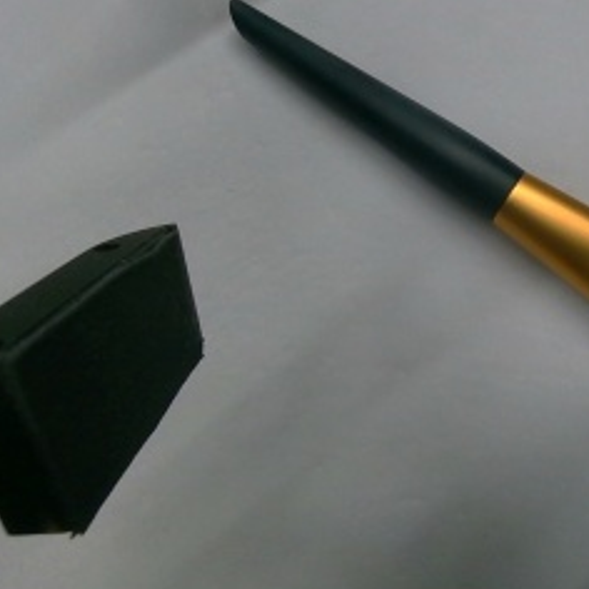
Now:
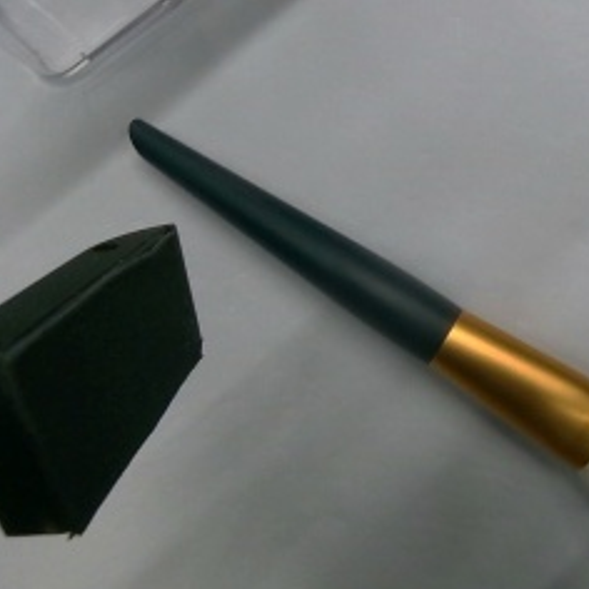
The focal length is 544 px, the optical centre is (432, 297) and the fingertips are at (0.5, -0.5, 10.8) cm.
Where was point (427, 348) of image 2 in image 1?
[492, 206]
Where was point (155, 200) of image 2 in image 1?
[246, 74]
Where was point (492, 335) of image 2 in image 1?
[555, 195]
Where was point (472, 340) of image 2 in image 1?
[535, 197]
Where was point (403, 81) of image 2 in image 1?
out of view
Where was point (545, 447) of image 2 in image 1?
out of view
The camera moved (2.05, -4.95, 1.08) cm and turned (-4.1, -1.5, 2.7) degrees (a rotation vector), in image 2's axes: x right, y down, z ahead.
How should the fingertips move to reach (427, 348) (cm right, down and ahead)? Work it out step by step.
Same point in image 1: (492, 206)
Lens distortion: small
Corrected for the turn = (492, 206) rotated by (4.1, 1.5, -2.7) degrees = (502, 162)
Disparity in y = 162 - 348 = -186 px
Pixels from centre = 162 - 297 = -135 px
Depth = (focal length × move down - pixels from centre × move ahead) / disparity = (544 × (-4.95) - (-135) × 1.08) / (-186) = (-2692.8 - (-145.8)) / (-186) = -2547 / (-186) = 13.7 cm
Right of the camera = (x - centre x) × depth / focal length = (427 - 432) × 13.7 / 544 = -0.1 cm
Down from the camera = (y - centre y) × depth / focal length = (348 - 297) × 13.7 / 544 = 1.3 cm
Offset = (right, down, depth) - fingertips = (-0.1, 1.3, 13.7) - (0.5, -0.5, 10.8) = (-0.6, 1.8, 2.9) cm
Between the fingers? no
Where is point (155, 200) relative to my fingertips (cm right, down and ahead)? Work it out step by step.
Same point in image 1: (246, 74)
Lens distortion: small
Corrected for the turn = (246, 74) rotated by (4.1, 1.5, -2.7) degrees = (245, 38)
Disparity in y = 38 - 200 = -162 px
Pixels from centre = 38 - 297 = -259 px
Depth = (focal length × move down - pixels from centre × move ahead) / disparity = (544 × (-4.95) - (-259) × 1.08) / (-162) = (-2692.8 - (-279.72)) / (-162) = -2413.08 / (-162) = 14.9 cm
Right of the camera = (x - centre x) × depth / focal length = (155 - 432) × 14.9 / 544 = -7.6 cm
Down from the camera = (y - centre y) × depth / focal length = (200 - 297) × 14.9 / 544 = -2.7 cm
Offset = (right, down, depth) - fingertips = (-7.6, -2.7, 14.9) - (0.5, -0.5, 10.8) = (-8.1, -2.2, 4.1) cm
Between the fingers? no
